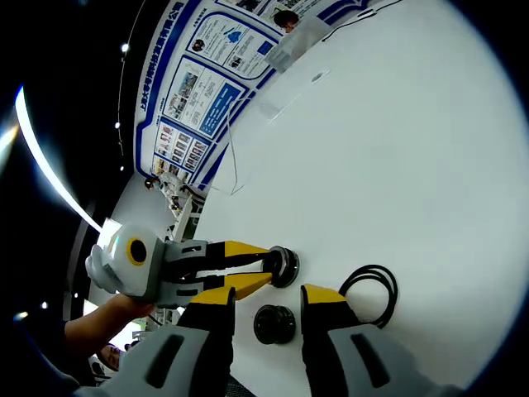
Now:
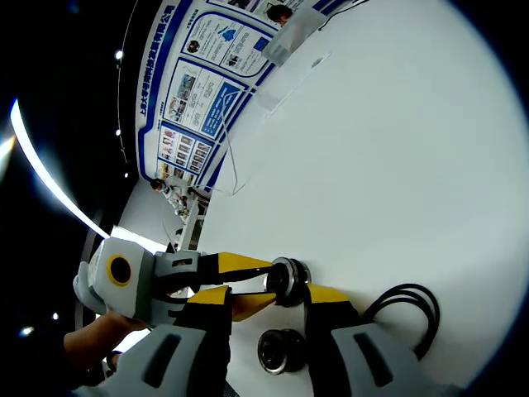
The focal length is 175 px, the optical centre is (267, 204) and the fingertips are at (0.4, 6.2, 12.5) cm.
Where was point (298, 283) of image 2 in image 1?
[289, 267]
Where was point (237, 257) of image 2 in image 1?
[240, 245]
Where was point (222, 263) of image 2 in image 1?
[228, 249]
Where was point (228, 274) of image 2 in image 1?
[232, 257]
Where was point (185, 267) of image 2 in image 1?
[194, 253]
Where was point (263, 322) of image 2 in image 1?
[259, 297]
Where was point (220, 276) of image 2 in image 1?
[225, 260]
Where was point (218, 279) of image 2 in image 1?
[224, 263]
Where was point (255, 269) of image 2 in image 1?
[255, 254]
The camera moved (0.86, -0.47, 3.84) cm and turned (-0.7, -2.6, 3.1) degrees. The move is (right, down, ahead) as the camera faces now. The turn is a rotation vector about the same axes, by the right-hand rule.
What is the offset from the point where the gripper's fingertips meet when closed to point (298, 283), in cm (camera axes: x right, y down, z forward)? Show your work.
In image 1: (289, 267)
Lens distortion: too large to triangulate
Estimated depth ≈ 12.4 cm
Right of the camera ≈ 2.4 cm
Down from the camera ≈ 6.1 cm
From the fingertips = (right, down, depth) − fingertips = (2.4, 6.1, 12.4) − (0.4, 6.2, 12.5) = (2.0, -0.1, -0.1) cm
Between the fingers? yes
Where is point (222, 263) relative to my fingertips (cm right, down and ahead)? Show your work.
In image 1: (228, 249)
Lens distortion: small
Without the rotation = (228, 249) rotated by (0.7, 2.6, -3.1) degrees = (239, 248)
Shift in x = 239 − 222 = 17 px
Pixels from centre = 239 − 267 = -28 px
Depth = (focal length × move right − pixels from centre × move ahead) ÷ shift = (175 × 0.86 − (-28) × 3.84) ÷ 17 = (150.5 − (-107.52)) ÷ 17 = 258.02 ÷ 17 = 15.2 cm
Right of the camera ≈ -4.2 cm
Down from the camera ≈ 5.4 cm
From the fingertips = (right, down, depth) − fingertips = (-4.2, 5.4, 15.2) − (0.4, 6.2, 12.5) = (-4.6, -0.8, 2.7) cm
Between the fingers? no
